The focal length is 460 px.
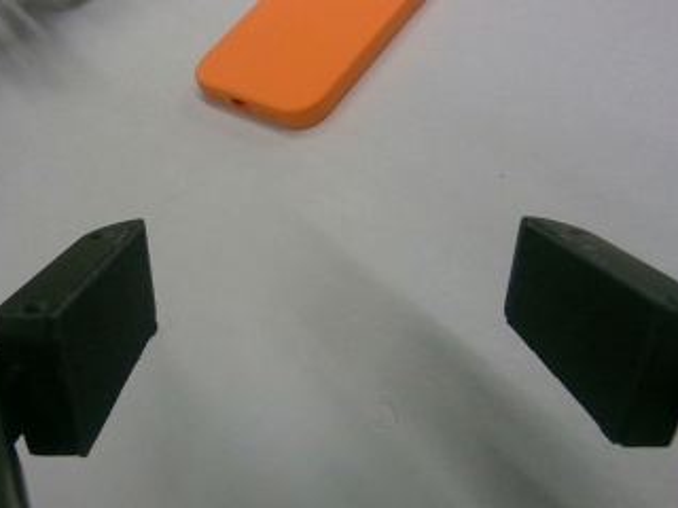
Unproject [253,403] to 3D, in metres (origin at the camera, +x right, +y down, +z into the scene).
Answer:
(-0.026, 0.046, 0.139)

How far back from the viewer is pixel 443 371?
133mm

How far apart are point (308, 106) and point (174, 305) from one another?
94 millimetres

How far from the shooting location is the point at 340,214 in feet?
0.55

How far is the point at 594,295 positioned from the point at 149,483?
127 mm

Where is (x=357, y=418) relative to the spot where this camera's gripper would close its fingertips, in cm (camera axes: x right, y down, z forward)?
(0.6, 4.0, 1.8)

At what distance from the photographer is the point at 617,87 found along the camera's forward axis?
17.4 cm

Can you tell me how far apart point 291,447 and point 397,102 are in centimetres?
13.8

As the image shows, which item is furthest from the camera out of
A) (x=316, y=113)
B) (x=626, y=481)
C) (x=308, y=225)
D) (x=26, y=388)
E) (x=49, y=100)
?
(x=49, y=100)

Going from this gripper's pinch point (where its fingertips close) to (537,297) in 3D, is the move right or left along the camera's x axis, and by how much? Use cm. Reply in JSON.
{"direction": "right", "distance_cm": 4.1}

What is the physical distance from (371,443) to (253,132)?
0.448ft

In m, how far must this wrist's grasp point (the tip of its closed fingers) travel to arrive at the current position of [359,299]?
0.04

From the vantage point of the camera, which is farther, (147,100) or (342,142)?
(147,100)

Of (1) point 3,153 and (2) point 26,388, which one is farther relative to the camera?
(1) point 3,153

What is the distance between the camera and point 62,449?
6.6 centimetres

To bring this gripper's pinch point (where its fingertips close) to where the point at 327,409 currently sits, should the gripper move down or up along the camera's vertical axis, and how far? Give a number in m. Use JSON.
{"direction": "down", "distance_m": 0.039}

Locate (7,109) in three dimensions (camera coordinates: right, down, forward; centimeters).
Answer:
(-19.6, -8.6, 25.4)

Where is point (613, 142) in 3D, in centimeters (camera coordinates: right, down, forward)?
(9.2, -3.7, 16.2)

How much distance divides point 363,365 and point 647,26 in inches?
6.69

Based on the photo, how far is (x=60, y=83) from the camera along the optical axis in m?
0.26

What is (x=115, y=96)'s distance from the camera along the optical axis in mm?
237

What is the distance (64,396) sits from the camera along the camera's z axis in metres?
0.07

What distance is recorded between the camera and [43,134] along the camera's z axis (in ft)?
0.77

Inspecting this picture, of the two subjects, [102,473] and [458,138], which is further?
[458,138]

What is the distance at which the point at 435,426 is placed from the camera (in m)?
0.13

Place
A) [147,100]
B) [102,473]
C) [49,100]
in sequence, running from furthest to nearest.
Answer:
[49,100] > [147,100] > [102,473]

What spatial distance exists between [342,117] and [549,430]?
0.14 metres
